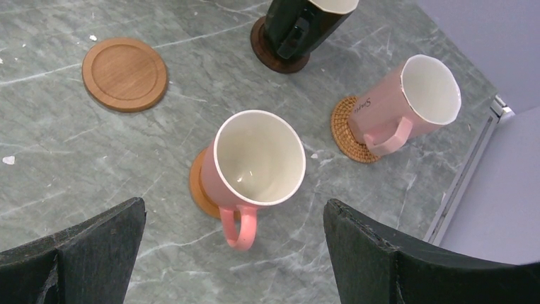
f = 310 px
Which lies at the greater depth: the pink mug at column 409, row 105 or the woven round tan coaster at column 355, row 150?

The woven round tan coaster.

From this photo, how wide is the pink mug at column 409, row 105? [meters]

0.074 meters.

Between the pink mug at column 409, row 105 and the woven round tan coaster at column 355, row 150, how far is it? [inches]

4.5 inches.

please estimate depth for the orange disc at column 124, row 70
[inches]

13.5 inches.

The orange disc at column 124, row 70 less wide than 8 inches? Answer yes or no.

Yes.

